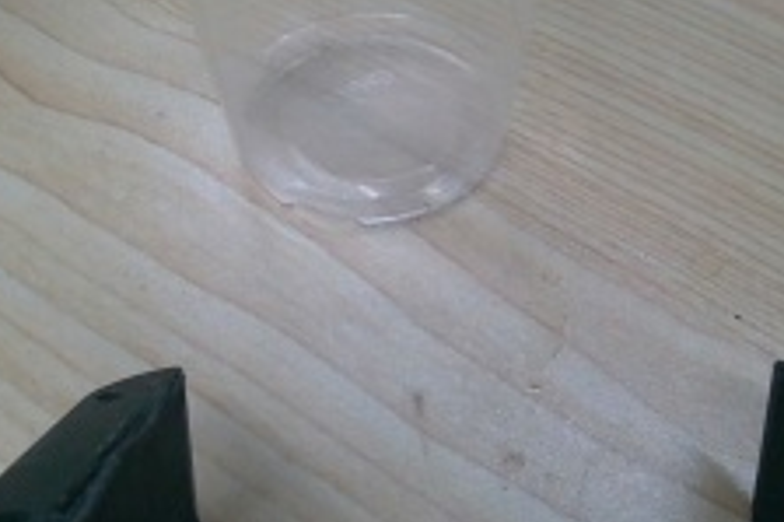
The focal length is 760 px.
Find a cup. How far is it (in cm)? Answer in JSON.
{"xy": [362, 26], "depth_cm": 9.7}
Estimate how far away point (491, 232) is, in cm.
12.6
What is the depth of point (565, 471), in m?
0.11
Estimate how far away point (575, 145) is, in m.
0.14
